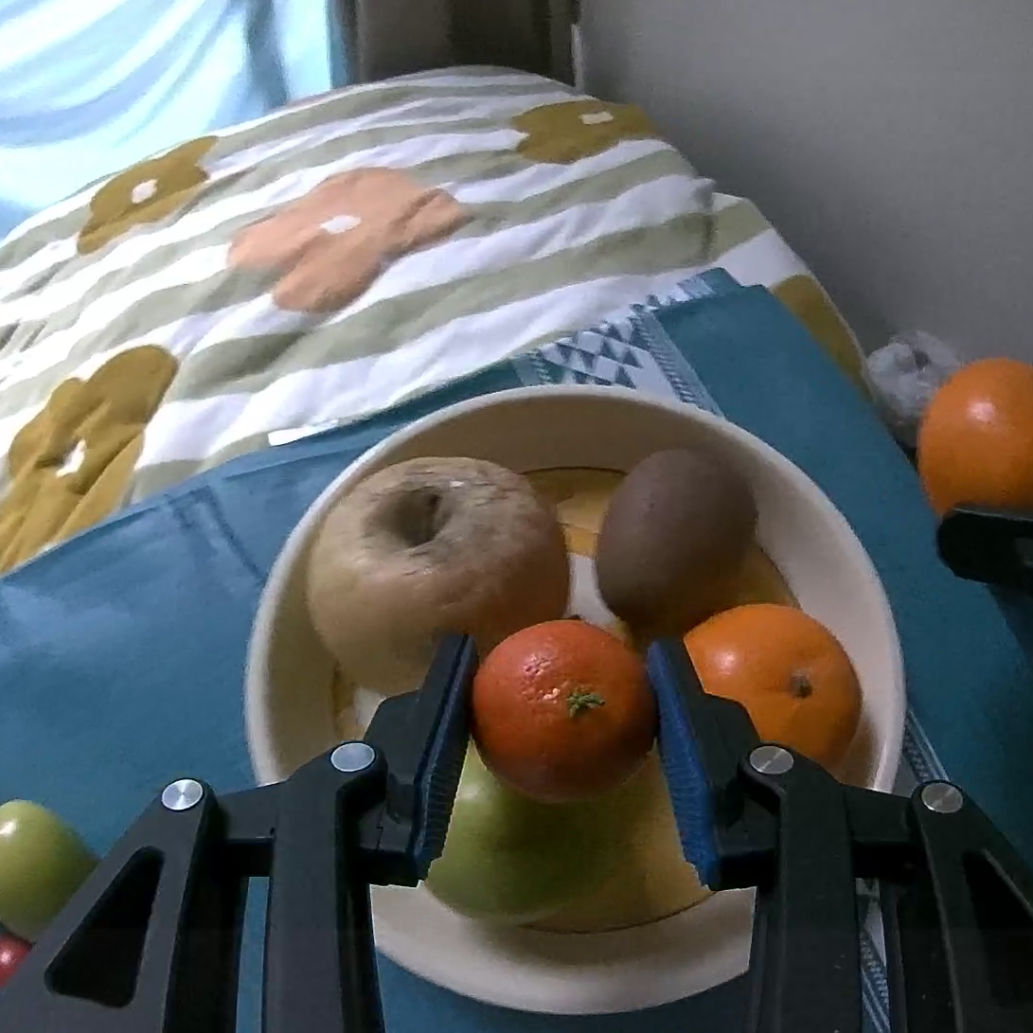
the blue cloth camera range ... 174mm.
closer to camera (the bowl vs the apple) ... The apple.
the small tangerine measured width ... 33mm.
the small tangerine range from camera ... 91mm.
